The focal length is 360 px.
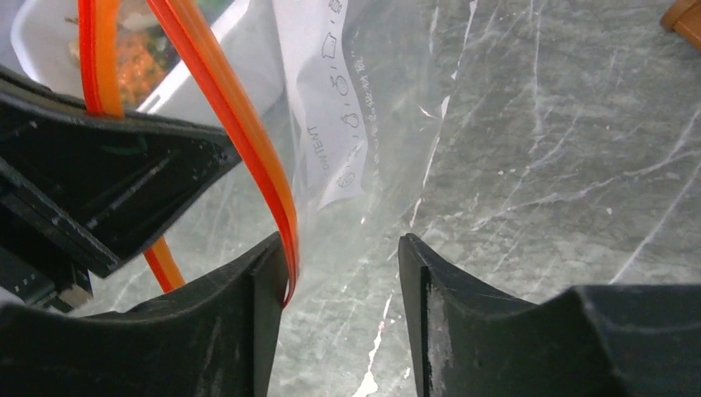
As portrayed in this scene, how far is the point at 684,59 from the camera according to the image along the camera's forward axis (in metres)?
0.307

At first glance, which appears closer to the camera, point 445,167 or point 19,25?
point 445,167

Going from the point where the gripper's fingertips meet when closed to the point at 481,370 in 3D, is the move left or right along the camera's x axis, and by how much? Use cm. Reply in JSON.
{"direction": "right", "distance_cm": 2.6}

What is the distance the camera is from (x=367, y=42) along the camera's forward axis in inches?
16.82

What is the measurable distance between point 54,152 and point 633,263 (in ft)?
1.238

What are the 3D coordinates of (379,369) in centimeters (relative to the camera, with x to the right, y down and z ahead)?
(2.2, 16.5, 34.2)

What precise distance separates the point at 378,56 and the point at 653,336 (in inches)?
16.72

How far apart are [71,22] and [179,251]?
0.345 m

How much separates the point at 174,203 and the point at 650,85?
0.386m

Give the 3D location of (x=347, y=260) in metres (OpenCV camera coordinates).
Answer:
(-0.010, 0.067, 0.378)

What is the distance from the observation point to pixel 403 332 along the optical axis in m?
0.341

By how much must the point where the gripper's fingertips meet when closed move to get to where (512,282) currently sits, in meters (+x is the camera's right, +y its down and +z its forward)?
(0.144, 0.057, 0.168)

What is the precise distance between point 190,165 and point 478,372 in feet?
0.498

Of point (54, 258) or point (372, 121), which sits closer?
point (54, 258)

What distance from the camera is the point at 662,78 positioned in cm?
30.9

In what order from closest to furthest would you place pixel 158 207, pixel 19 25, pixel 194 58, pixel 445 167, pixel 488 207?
pixel 194 58 < pixel 158 207 < pixel 488 207 < pixel 445 167 < pixel 19 25

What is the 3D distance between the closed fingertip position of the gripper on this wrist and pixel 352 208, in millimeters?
239

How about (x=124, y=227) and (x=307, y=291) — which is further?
(x=307, y=291)

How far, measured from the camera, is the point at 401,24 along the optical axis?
1.365 ft

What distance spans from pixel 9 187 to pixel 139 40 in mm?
396

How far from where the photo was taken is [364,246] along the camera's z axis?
1.228 ft

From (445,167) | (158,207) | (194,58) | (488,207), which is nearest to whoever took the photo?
(194,58)

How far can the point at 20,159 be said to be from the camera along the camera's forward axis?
0.122 m

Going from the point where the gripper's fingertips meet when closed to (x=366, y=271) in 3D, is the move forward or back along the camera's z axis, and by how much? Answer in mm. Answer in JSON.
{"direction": "forward", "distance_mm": 218}

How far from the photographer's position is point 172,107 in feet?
1.075

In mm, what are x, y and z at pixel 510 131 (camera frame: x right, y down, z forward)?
(149, -64, 346)

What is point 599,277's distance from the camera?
0.966ft
